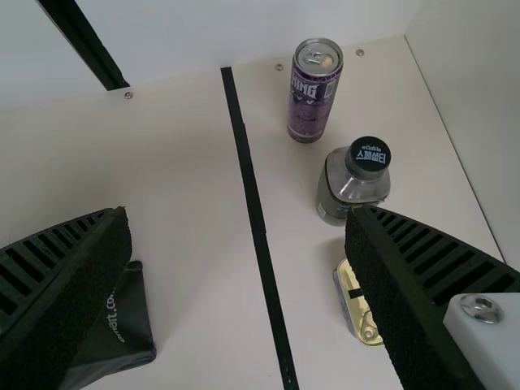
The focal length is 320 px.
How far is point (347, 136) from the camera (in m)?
0.489
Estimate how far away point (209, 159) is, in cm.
48.5
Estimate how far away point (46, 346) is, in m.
0.066
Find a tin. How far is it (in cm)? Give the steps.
Position in the image: (358, 305)
Edge pixels: (337, 266), (370, 345)
Apparent size = sqrt((370 - 337)^2 + (345 - 266)^2) = 86 px
Actual size ≈ 9.2 cm
Depth = focal length * actual size / apparent size = 320 * 9.2 / 86 = 34.2 cm
